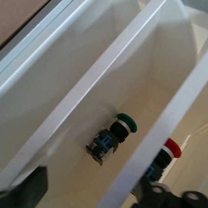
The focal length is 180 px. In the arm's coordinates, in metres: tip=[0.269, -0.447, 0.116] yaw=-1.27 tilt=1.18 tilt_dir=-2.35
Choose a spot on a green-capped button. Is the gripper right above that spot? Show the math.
Green-capped button: pixel (113, 137)
Going straight down, the gripper lands at: (60, 142)
Error right in the image ≈ 0.062 m
Error up in the image ≈ -0.079 m (measured parallel to the ground, though from here the point appears above the landing spot)
Image right, in the arm's axes = (cos(yaw), sin(yaw)) = (cos(-1.27), sin(-1.27)) = (0.296, -0.955)
Image up, in the arm's axes = (-sin(yaw), cos(yaw)) = (0.955, 0.296)
Move = error right * image right + error up * image up = 0.062 * (0.296, -0.955) + (-0.079) * (0.955, 0.296) = (-0.057, -0.083) m
New position = tip + move = (0.269, -0.447) + (-0.057, -0.083) = (0.212, -0.530) m
Distance to move = sqrt((-0.057)^2 + (-0.083)^2) = 0.101 m
Lined up (within 0.02 m)? 0.101 >= 0.02, so no
